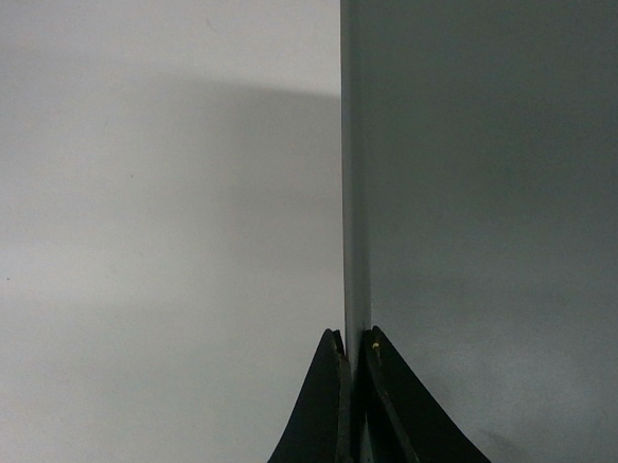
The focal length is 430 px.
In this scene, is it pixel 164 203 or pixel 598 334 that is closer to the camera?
pixel 598 334

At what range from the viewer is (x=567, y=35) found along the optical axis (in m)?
0.144

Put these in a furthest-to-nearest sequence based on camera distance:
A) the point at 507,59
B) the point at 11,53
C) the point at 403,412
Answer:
the point at 11,53 → the point at 507,59 → the point at 403,412

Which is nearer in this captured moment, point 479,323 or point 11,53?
point 479,323

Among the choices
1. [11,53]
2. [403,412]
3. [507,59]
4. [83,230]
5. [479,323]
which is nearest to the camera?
[403,412]

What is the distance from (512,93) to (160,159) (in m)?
0.210

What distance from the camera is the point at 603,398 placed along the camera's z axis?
10.9cm

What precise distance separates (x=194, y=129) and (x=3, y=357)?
0.557ft

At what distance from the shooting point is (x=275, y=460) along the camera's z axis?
0.063 m

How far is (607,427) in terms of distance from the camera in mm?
108

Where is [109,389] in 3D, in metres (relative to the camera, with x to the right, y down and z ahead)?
(-0.103, 0.082, 0.218)

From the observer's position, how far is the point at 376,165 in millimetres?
126

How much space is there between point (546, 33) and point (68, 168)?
0.833ft

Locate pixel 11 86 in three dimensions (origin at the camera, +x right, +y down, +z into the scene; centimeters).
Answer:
(-19.0, -9.3, 27.7)

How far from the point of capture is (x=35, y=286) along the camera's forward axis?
230 millimetres

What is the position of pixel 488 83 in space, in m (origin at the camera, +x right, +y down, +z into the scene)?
(0.055, -0.046, 0.132)

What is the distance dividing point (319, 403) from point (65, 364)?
0.198 m

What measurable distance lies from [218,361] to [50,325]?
9.0cm

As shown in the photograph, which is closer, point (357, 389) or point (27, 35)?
point (357, 389)

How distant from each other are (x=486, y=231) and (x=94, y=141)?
0.805 feet

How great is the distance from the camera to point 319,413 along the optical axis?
2.79 inches

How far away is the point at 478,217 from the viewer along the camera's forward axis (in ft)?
0.382

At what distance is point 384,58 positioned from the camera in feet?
0.432
